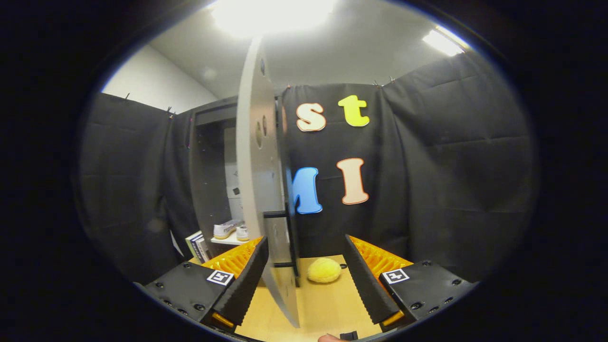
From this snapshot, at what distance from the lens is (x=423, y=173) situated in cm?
70.0

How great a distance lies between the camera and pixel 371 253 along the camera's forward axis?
105 mm

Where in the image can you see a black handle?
(277, 214)

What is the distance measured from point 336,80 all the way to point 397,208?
1.087m

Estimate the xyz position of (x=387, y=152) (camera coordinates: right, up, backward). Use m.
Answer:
(0.434, 0.155, -0.770)

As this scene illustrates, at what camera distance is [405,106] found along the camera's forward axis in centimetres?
71.9

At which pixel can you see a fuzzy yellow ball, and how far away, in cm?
(324,270), 47.2 cm

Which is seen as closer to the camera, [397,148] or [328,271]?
[328,271]

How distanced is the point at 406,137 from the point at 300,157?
0.627 meters

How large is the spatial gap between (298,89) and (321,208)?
0.811 metres

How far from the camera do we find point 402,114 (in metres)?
0.748

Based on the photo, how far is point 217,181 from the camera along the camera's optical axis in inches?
26.45

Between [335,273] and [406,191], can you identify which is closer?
[335,273]

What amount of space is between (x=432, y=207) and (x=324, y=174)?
0.681 meters

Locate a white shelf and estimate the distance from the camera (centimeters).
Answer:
(232, 240), 52.1 centimeters

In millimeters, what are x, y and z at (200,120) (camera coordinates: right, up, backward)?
(-449, 272, -495)

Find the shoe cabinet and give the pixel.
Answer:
[209, 166]

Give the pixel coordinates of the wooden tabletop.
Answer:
(327,308)

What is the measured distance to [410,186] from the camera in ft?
2.435

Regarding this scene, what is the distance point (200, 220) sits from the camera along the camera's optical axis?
0.475m

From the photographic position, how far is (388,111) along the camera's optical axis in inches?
30.57
